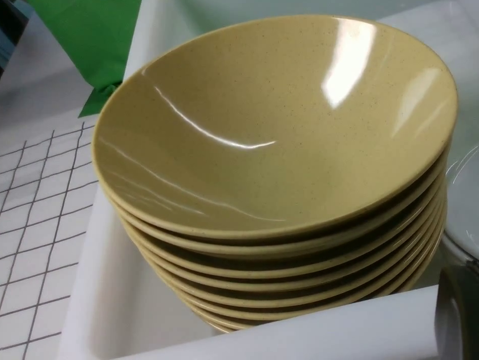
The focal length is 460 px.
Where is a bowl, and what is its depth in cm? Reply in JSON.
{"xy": [263, 133], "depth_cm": 35.3}
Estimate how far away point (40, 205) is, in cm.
53.7
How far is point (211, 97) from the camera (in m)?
0.338
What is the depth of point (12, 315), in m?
0.442
